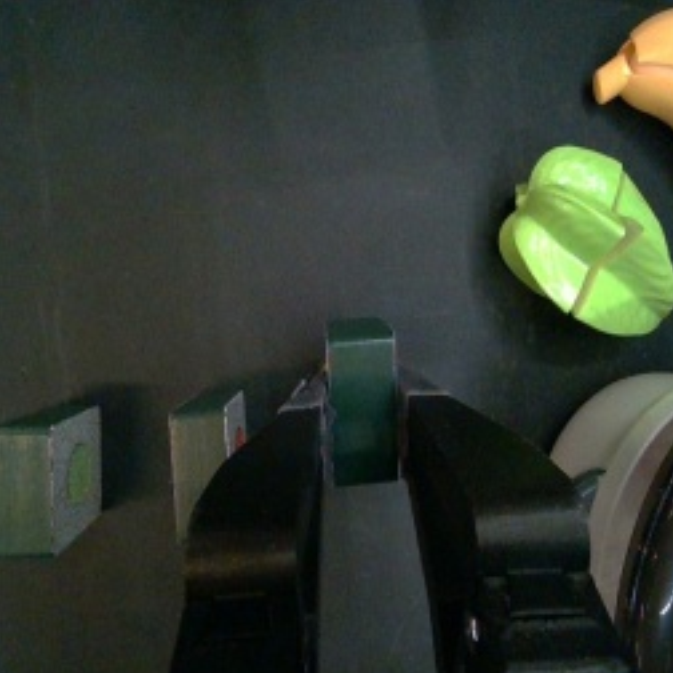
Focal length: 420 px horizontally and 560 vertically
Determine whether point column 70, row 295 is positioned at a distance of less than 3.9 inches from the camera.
No.
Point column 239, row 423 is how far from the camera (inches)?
About 6.8 inches from the camera.
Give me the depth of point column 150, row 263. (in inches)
7.3 inches.
